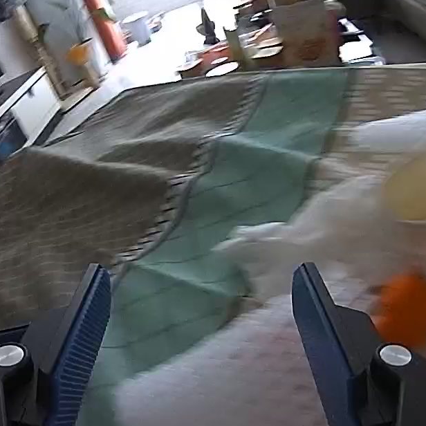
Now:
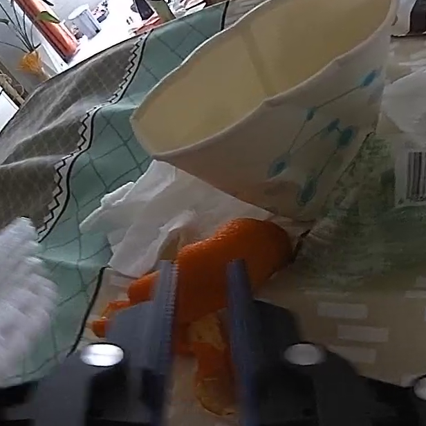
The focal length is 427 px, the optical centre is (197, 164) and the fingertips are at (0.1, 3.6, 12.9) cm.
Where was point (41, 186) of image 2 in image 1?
[148, 196]
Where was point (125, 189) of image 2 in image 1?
[275, 228]
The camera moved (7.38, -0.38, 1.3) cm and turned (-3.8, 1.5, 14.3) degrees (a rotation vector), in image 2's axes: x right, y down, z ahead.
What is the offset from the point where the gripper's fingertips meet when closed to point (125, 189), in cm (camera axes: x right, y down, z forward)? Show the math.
Same point in image 1: (275, 228)
Lens distortion: small
Without the rotation = (275, 228) rotated by (3.8, -1.5, -14.3) degrees = (273, 180)
Parallax in x = 273 − 125 = 148 px
Pixels from centre = 273 − 197 = 76 px
Depth = (focal length × move right − pixels from centre × move ahead) ÷ parallax = (427 × 7.38 − 76 × 1.3) ÷ 148 = (3151.26 − 98.8) ÷ 148 = 3052.46 ÷ 148 = 20.6 cm
Right of the camera = (x − centre x) × depth ÷ focal length = (125 − 197) × 20.6 ÷ 427 = -3.5 cm
Down from the camera = (y − centre y) × depth ÷ focal length = (189 − 164) × 20.6 ÷ 427 = 1.2 cm
Offset = (right, down, depth) − fingertips = (-3.5, 1.2, 20.6) − (0.1, 3.6, 12.9) = (-3.6, -2.4, 7.7) cm
Would the fingertips close on that exact spot? no
